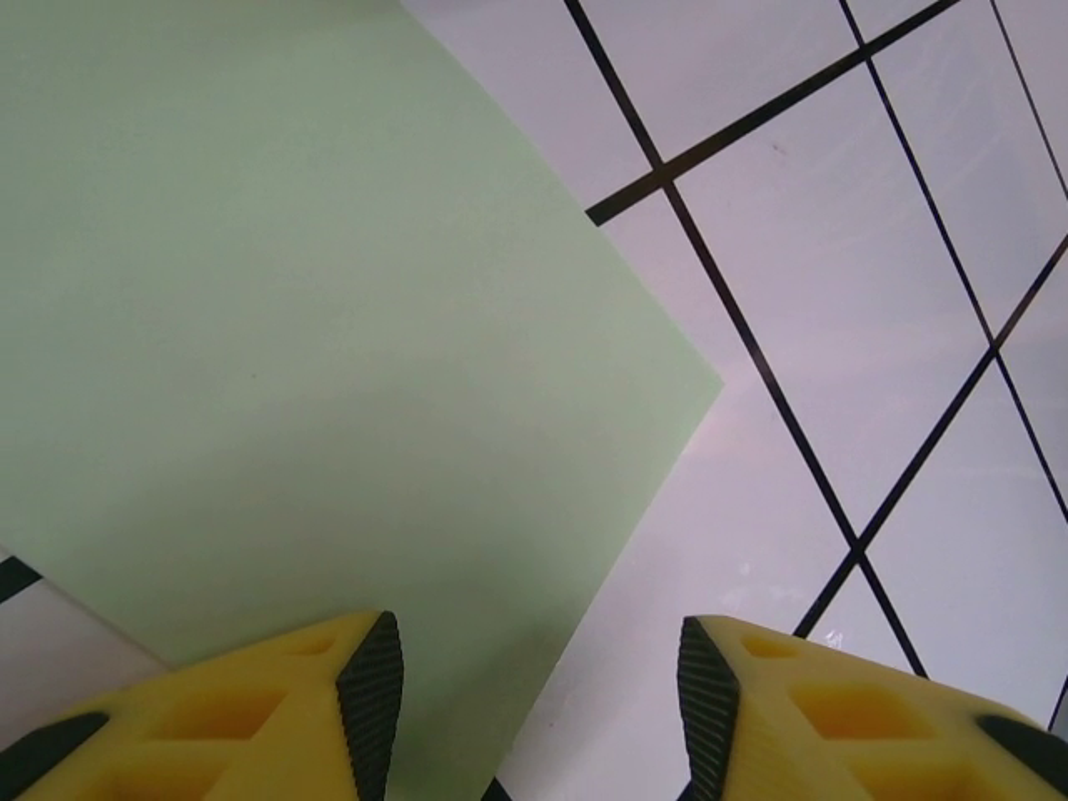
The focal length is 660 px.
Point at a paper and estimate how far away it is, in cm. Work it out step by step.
Location: (301, 301)
Opposite edges: (106, 620), (449, 56)
Apparent size = √((449 − 106)² + (620 − 56)²) = 660 px
Real size ≈ 10.1 cm
Depth = focal length × real size / apparent size = 660 × 10.1 / 660 = 10.1 cm
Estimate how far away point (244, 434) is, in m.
0.091
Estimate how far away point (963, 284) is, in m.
0.203
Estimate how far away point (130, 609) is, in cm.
8.1
